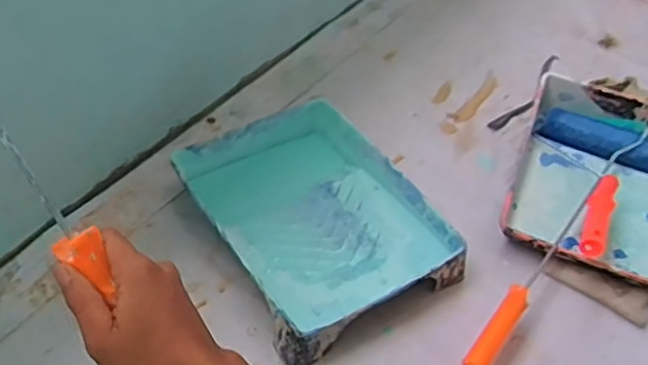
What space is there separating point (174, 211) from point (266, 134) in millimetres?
178

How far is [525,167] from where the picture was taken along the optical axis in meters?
0.950

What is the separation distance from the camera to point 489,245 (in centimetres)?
90.1

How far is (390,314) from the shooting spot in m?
0.820

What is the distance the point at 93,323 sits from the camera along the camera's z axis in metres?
0.408

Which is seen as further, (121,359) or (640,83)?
(640,83)

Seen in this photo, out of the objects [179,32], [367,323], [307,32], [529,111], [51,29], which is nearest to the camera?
[51,29]

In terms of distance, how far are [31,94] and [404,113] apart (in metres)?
0.585

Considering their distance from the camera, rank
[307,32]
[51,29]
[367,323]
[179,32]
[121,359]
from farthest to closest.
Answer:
[307,32]
[179,32]
[367,323]
[51,29]
[121,359]

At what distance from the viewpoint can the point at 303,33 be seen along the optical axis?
43.91 inches

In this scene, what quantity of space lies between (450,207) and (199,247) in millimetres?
375

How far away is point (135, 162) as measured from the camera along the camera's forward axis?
91.9cm

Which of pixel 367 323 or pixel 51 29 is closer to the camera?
pixel 51 29

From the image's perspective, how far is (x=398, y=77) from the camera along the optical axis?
1.161 meters

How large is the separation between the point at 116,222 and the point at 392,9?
2.280 feet

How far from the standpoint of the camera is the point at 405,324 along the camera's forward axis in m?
0.824

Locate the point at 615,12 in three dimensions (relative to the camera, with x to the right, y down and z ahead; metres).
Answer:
(0.580, -0.338, 1.316)

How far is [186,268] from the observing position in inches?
32.48

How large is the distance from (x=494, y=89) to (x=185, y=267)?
62.4 centimetres

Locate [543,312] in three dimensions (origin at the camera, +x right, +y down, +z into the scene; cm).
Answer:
(28.2, 16.7, 83.8)

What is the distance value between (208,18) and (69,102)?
0.793ft

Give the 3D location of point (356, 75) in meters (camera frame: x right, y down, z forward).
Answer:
(0.057, -0.189, 1.145)

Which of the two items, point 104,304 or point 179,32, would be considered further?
point 179,32
